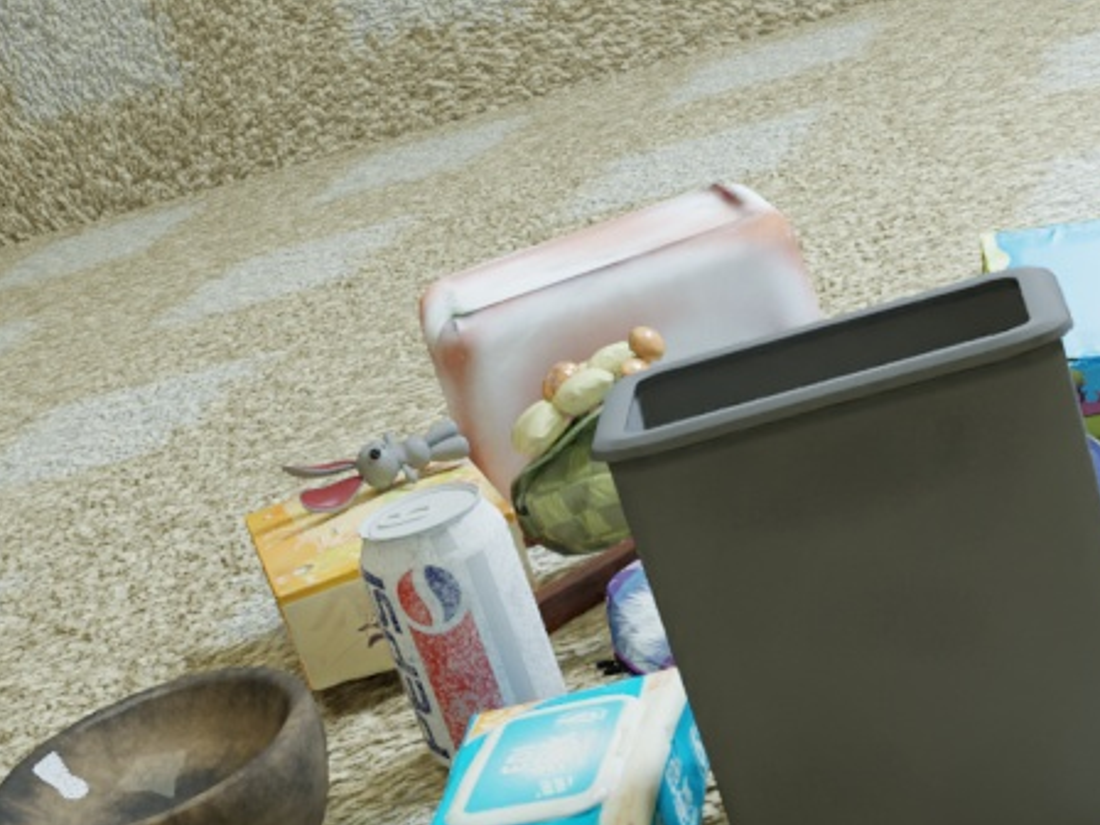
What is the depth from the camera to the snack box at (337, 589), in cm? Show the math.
Opposite edges: (270, 588), (502, 499)
True span across the view ≈ 15.0 cm
Span in pixels = √((502 − 270)² + (588 − 499)²) = 248 px
Focal length ≈ 2250 px
Distance = focal length × true span ÷ span in pixels = 2250 × 15.0 ÷ 248 = 136.1 cm
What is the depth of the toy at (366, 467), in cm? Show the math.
Opposite edges: (299, 497), (468, 443)
True span across the view ≈ 10.8 cm
Span in pixels = √((468 − 299)² + (497 − 443)²) = 177 px
Distance = focal length × true span ÷ span in pixels = 2250 × 10.8 ÷ 177 = 137.3 cm
